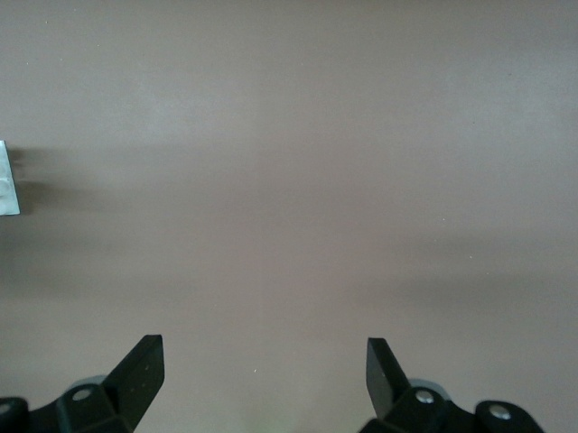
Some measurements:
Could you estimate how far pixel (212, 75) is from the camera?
0.553 metres
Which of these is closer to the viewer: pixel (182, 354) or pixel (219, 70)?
Pixel (219, 70)
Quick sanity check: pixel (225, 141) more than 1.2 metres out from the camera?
Nope
